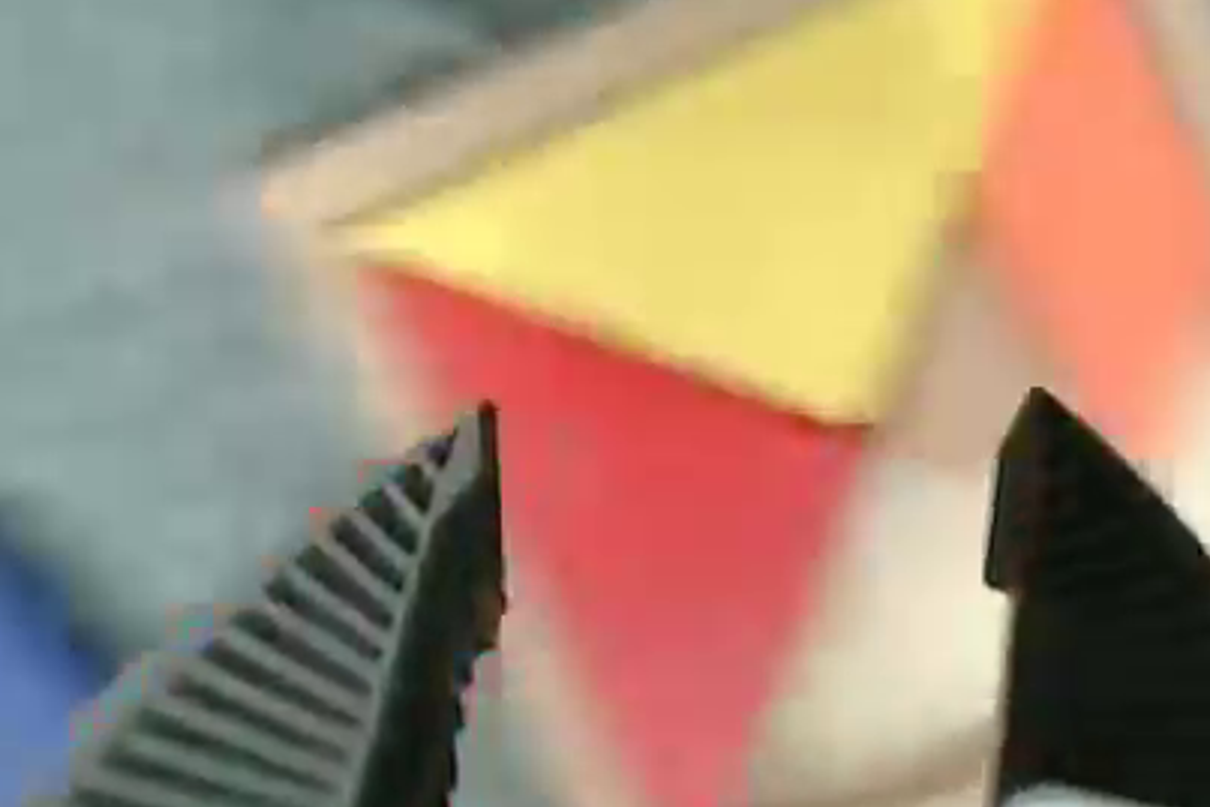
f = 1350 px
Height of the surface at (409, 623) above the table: 0.08 metres
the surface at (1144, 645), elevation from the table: 0.08 metres
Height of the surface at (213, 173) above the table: 0.00 metres
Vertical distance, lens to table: 0.17 metres
